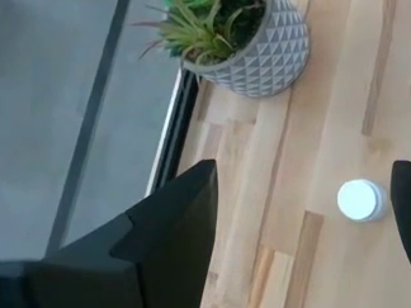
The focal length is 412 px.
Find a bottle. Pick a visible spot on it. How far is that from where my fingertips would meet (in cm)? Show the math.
Where the fingertips would meet: pixel (306, 178), depth ≈ 11.0 cm
Bottle: pixel (359, 200), depth ≈ 38.0 cm
Forward = object depth - fingertip depth = 38.0 - 11.0 = 27.0 cm
Right of the fingertips ≈ 7.4 cm
Down from the fingertips ≈ 6.8 cm
Total distance = sqrt(forward^2 + right^2 + down^2) = sqrt(27.0^2 + 7.4^2 + 6.8^2) = 28.8 cm
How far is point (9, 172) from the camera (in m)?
1.957
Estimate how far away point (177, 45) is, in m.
0.413
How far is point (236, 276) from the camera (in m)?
0.485
